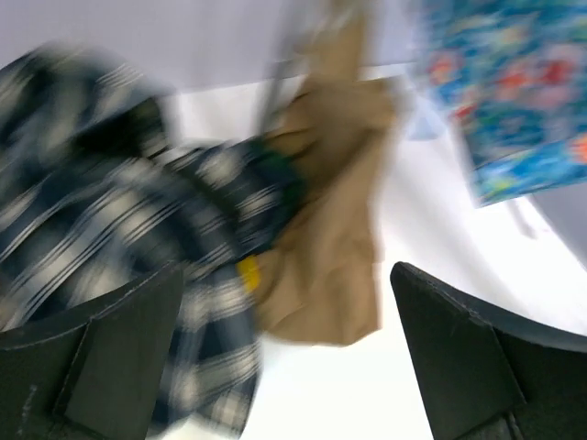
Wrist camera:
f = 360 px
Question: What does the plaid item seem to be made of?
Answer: Woven fabric

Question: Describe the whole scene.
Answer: A blurry view looks down between two dark gripper fingers at a white surface. A dark plaid cloth lies on the left beside a crumpled brown item in the middle. A blue item with a colorful red and white pattern is at the upper right.

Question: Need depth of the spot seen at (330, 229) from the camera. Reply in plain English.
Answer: The spot seen at (330, 229) sits about 478 mm away.

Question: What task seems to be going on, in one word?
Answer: Sorting

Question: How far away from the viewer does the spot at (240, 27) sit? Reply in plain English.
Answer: The camera is 627 mm from the spot at (240, 27).

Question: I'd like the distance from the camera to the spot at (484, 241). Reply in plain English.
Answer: 660 mm, roughly.

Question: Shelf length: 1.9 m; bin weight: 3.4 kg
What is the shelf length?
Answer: 1.9 m

